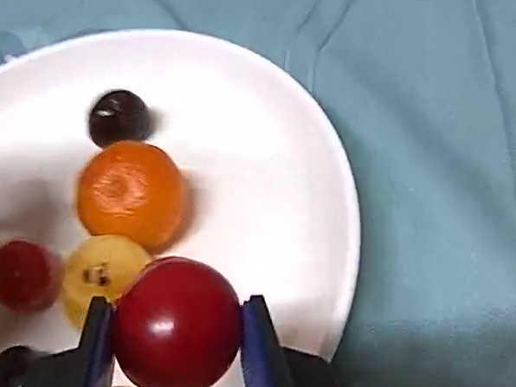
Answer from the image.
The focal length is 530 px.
If one arm comes in from the left edge of the photo and another from the right, which arm is farther from the small yellow fruit at (102, 267), right or left?
Right.

Rebuilding this photo as paper cutout layers, should the small yellow fruit at (102, 267) be placed in front of the red tomato at (175, 330)?
No.

A caption banner slides in from one edge of the photo. From which edge, bottom or top, must it come to cover the orange fruit at (132, 189) before the red tomato at (175, 330)?
Top.

